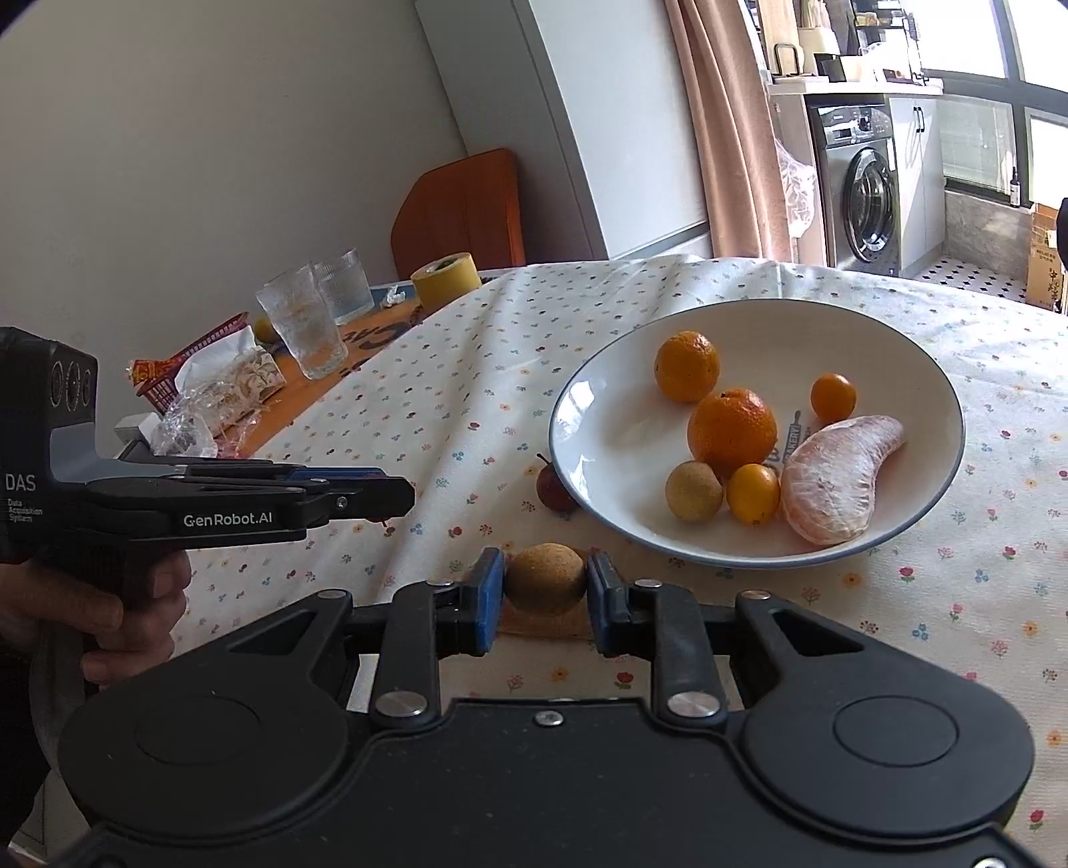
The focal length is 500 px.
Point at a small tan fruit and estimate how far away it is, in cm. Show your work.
Position in the image: (695, 493)
Edge pixels: (678, 465), (707, 520)
Size in the image = sqrt((707 - 678)^2 + (520 - 465)^2) = 62 px
Physical size: about 2.7 cm
Depth = focal length * physical size / size in the image = 500 * 2.7 / 62 = 21.8 cm
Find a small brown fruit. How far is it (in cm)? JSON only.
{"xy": [547, 577], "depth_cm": 12.3}
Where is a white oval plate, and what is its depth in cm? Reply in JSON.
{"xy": [617, 438], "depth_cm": 26.8}
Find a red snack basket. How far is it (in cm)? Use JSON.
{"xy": [161, 393], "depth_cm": 59.4}
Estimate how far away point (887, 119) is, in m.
1.25
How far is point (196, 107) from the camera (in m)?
0.82
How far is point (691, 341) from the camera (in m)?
0.27
